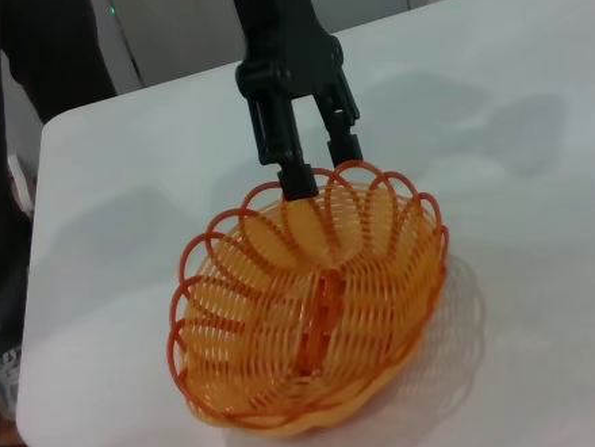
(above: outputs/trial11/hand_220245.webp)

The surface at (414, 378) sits 0.409 m from the camera.
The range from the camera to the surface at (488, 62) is 0.667 m.
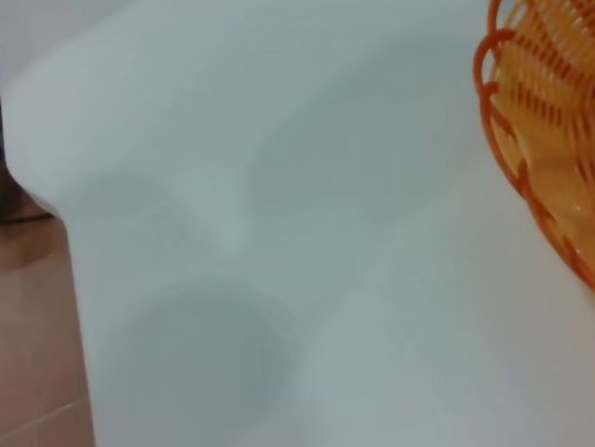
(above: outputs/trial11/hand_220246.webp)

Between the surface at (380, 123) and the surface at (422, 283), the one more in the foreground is the surface at (422, 283).
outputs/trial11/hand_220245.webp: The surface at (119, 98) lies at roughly 0.747 m from the camera.
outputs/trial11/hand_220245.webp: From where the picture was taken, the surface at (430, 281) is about 0.421 m away.
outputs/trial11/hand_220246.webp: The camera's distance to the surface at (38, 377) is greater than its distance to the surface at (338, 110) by 0.905 m.
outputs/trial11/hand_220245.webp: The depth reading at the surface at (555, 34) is 0.686 m.
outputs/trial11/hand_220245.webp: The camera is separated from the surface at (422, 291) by 0.421 m.
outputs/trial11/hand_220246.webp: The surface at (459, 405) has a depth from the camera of 0.262 m.
